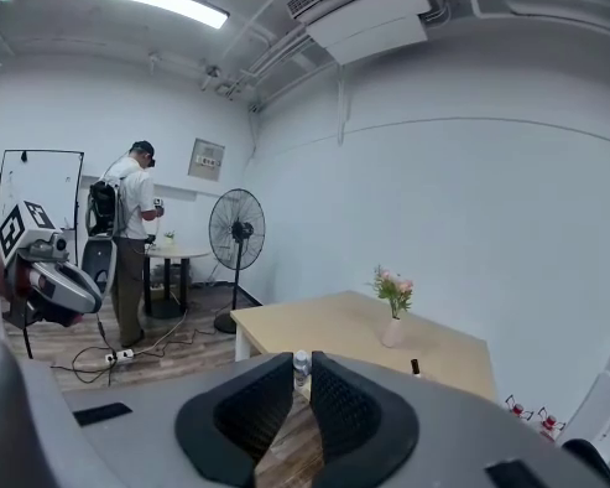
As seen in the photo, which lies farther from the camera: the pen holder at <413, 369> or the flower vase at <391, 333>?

the flower vase

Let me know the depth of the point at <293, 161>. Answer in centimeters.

215.2 centimeters

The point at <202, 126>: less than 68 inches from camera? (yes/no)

no

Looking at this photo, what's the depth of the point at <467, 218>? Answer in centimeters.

92.2 centimeters

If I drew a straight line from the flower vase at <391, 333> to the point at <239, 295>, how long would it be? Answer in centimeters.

253.6 centimeters

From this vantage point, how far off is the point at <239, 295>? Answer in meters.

2.741 meters

